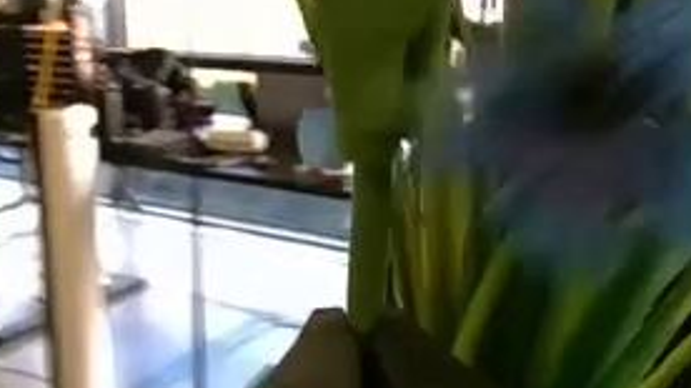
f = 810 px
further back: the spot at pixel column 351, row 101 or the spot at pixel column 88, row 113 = The spot at pixel column 88, row 113.
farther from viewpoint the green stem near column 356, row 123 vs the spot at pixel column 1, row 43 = The spot at pixel column 1, row 43.
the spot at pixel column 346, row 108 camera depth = 0.11 metres.
